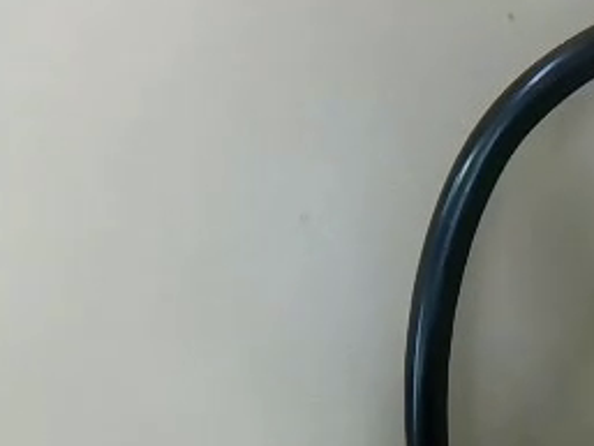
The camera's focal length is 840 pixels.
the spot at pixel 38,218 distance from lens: 171 mm
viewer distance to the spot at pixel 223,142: 161 mm
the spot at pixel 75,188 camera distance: 169 mm
